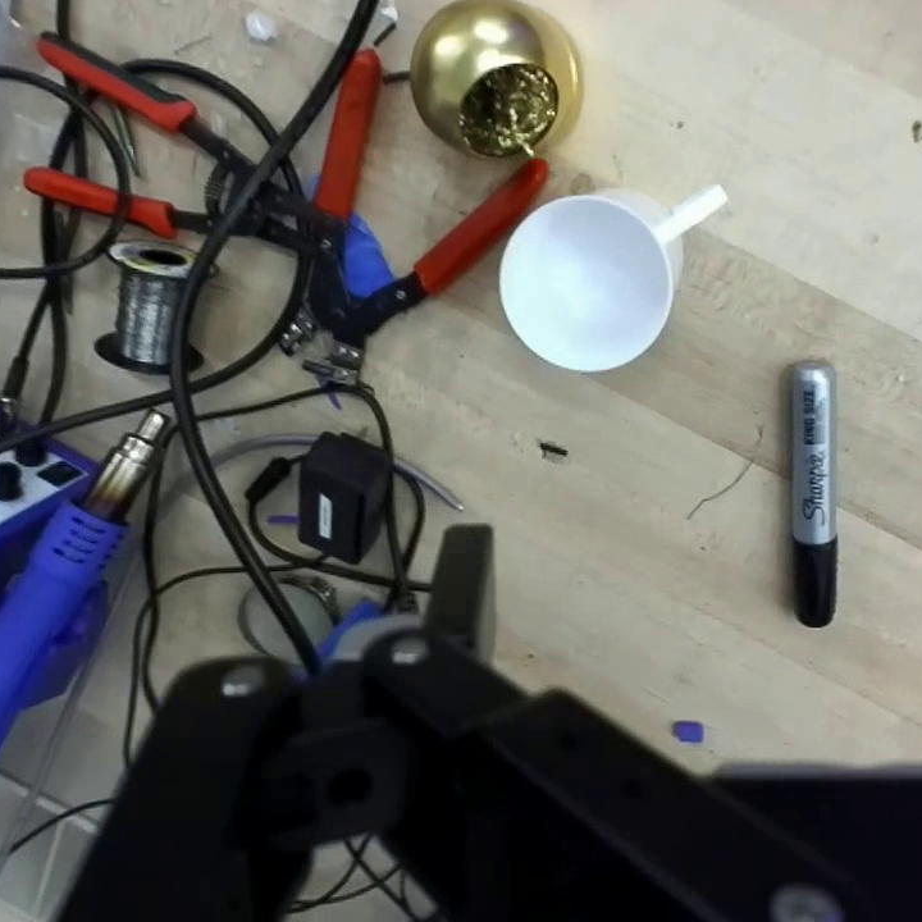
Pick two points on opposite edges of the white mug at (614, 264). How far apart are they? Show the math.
True size ≈ 6.8 cm
Opposite edges: (525, 219), (673, 294)
Size in pixels = √((673 − 525)² + (294 − 219)²) = 166 px
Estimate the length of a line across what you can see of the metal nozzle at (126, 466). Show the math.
True size ≈ 6.1 cm
Opposite edges: (98, 517), (158, 412)
Size in pixels = √((158 − 98)² + (517 − 412)²) = 121 px
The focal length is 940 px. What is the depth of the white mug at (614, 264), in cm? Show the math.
Depth = focal length × true size / size in pixels = 940 × 6.8 / 166 = 38.5 cm
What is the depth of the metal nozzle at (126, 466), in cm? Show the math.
Depth = focal length × true size / size in pixels = 940 × 6.1 / 121 = 47.4 cm
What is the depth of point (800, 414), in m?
0.451
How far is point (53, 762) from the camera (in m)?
0.629
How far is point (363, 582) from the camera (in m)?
0.553
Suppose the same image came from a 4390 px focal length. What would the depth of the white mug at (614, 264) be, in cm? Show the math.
Depth = focal length × true size / size in pixels = 4390 × 6.8 / 166 = 179.8 cm
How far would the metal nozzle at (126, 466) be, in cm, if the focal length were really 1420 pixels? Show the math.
Depth = focal length × true size / size in pixels = 1420 × 6.1 / 121 = 71.6 cm
